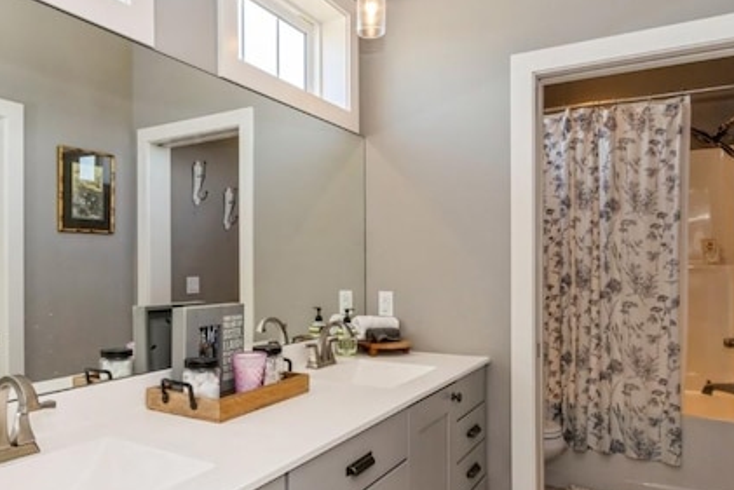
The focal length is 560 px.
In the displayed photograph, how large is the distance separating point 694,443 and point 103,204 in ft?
10.2

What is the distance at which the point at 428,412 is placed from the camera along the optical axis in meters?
1.81

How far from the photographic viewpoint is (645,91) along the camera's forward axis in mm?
3595

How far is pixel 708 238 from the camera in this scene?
385 cm

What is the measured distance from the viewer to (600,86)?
11.8 feet

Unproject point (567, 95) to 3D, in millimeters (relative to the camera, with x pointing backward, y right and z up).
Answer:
(-3680, 1224, 924)

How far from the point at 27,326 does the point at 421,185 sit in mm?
1775

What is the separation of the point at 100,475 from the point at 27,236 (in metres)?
0.60

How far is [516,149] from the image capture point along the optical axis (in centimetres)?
239

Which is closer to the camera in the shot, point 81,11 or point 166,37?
point 81,11

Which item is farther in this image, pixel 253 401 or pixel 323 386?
pixel 323 386

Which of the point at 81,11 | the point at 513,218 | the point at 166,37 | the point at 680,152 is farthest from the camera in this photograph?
the point at 680,152

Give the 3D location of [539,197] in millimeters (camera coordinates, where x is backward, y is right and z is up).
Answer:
(-2411, 699, 190)

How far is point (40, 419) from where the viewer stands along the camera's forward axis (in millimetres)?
1253

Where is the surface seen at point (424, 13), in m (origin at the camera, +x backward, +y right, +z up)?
(-2.63, 0.25, 1.05)

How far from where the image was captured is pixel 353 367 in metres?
2.33

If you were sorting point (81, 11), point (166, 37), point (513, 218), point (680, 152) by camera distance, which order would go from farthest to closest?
1. point (680, 152)
2. point (513, 218)
3. point (166, 37)
4. point (81, 11)

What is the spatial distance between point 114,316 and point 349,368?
1083 mm

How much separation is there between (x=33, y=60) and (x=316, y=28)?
161cm

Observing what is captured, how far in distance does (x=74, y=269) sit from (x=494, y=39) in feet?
6.33

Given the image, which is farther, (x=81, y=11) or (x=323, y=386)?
(x=323, y=386)

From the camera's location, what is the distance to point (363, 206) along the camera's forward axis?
2.72m

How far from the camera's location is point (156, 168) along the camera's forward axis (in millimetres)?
1627
